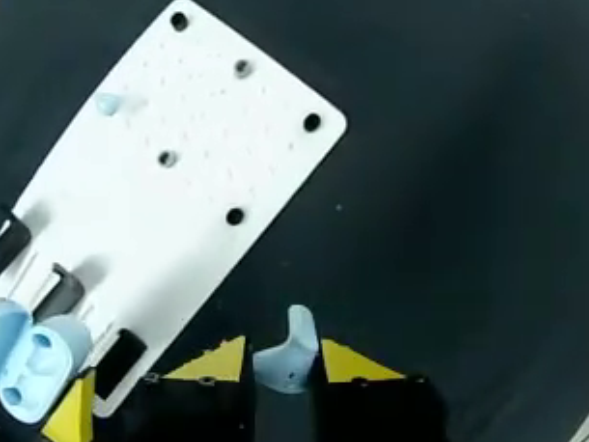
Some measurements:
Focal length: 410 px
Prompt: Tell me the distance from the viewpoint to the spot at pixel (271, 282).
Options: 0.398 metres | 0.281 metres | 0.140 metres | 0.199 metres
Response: 0.281 metres

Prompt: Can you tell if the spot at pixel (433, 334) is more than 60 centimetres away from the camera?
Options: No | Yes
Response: No

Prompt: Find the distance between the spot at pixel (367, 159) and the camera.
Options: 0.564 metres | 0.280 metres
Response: 0.280 metres

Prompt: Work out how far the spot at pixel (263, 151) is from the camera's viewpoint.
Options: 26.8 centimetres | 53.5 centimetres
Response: 26.8 centimetres

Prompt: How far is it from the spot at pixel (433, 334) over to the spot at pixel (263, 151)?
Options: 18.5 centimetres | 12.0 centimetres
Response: 18.5 centimetres

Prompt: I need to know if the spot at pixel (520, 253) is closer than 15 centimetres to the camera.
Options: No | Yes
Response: No

